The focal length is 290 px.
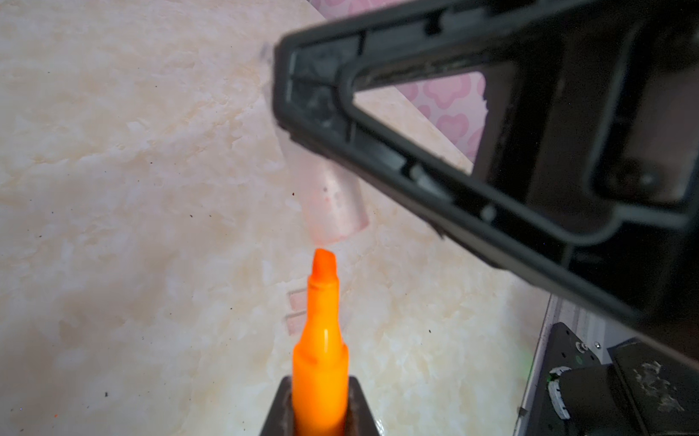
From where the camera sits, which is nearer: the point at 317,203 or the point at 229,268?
the point at 317,203

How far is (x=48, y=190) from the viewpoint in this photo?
0.220 m

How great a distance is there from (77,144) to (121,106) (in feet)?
0.216

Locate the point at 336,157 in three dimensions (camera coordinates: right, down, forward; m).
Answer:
(-0.003, -0.012, 0.060)

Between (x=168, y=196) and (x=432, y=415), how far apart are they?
1.063ft

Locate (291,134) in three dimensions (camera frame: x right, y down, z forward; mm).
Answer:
(-12, -16, 60)

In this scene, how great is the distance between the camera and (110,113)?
0.282 metres

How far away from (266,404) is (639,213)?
0.244 meters

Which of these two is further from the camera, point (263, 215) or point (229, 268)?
point (263, 215)

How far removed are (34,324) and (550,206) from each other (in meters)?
0.293

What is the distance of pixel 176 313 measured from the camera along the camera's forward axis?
0.220 metres

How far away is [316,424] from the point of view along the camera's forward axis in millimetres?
64

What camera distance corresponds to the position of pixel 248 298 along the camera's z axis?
25.4 cm

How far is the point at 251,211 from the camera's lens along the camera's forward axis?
0.988 feet

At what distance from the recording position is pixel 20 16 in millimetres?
291

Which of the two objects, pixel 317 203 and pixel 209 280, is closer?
pixel 317 203

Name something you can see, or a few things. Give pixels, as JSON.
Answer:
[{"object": "clear pen cap", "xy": [331, 204]}, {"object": "orange pen", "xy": [320, 350]}]

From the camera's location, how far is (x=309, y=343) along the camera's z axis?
0.068m
